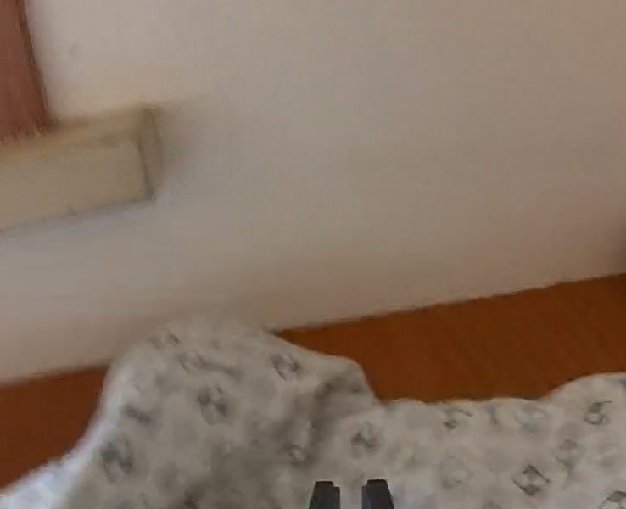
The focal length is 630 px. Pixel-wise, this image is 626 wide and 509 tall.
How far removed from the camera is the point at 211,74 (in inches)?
9.09

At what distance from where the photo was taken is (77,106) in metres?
0.224

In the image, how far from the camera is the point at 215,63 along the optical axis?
22.9 centimetres

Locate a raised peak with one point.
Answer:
[230,371]

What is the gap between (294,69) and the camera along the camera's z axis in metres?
0.236

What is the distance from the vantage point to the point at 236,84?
0.770 feet

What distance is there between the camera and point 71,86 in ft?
0.726

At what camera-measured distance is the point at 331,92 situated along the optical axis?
0.243 meters

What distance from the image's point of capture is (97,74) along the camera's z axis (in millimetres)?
221
